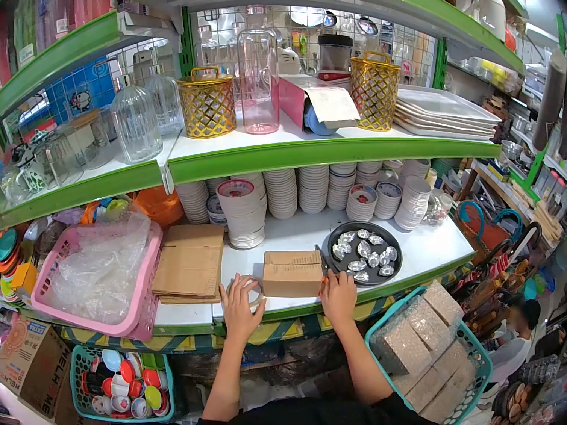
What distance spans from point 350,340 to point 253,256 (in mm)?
339

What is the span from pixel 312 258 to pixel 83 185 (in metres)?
0.519

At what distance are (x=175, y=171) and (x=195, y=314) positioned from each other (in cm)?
34.5

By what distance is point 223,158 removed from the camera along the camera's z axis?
0.349m

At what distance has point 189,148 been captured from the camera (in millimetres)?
346

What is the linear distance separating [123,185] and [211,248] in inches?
10.69

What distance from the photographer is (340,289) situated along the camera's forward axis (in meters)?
0.491

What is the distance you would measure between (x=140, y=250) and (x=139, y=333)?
0.197 m

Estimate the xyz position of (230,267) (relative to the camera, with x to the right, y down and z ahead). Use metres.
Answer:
(-0.140, 0.149, 0.595)

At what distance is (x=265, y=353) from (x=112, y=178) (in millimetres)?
764

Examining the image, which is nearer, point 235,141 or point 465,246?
point 235,141

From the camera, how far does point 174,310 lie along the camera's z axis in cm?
48.1

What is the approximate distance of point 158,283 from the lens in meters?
0.463

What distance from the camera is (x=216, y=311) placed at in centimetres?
49.9

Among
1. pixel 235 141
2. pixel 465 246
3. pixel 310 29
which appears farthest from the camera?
pixel 310 29

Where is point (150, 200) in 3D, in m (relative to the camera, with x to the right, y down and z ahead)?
(-0.442, -0.041, 0.673)

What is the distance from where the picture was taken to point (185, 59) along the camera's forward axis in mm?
456

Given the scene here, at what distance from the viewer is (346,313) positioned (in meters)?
0.454

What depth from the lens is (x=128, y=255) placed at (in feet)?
1.522

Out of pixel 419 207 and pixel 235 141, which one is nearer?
pixel 235 141

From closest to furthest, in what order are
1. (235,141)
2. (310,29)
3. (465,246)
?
(235,141) → (465,246) → (310,29)

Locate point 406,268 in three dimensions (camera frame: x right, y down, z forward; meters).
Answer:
(0.351, 0.159, 0.575)
